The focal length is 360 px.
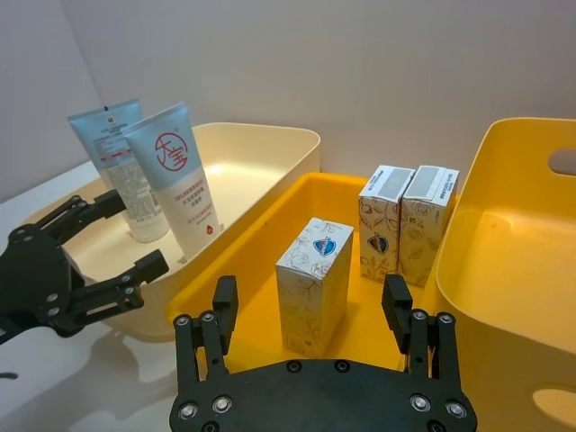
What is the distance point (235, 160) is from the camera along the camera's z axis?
62.0cm

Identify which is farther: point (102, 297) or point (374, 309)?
point (374, 309)

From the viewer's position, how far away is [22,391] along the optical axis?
0.307 meters

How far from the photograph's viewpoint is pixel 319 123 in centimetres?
51.4

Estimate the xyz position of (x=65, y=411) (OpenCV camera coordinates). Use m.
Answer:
(-0.183, 0.160, 0.286)

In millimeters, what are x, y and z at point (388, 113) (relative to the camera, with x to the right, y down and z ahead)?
(127, -132, 455)

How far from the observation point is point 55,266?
22.5 centimetres

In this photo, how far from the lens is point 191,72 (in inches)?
23.11

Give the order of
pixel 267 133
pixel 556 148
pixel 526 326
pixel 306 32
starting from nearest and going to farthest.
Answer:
pixel 526 326 → pixel 556 148 → pixel 306 32 → pixel 267 133

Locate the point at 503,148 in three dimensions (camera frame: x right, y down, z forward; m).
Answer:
(0.232, -0.074, 0.381)

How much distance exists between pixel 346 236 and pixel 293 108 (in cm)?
31.6

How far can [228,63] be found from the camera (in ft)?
1.773

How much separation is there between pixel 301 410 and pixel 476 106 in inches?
15.87

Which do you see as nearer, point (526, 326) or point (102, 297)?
point (102, 297)

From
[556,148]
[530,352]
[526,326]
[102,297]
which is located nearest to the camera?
[530,352]

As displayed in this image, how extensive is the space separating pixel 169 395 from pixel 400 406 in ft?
0.789

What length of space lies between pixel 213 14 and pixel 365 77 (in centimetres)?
24.4

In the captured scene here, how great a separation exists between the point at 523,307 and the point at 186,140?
0.358 metres

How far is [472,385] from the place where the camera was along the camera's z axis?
7.76 inches

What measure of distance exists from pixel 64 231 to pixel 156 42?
17.76 inches

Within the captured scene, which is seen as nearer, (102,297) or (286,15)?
(102,297)

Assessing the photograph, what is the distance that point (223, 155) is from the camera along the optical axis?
625 millimetres

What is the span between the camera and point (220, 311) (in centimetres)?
15.5
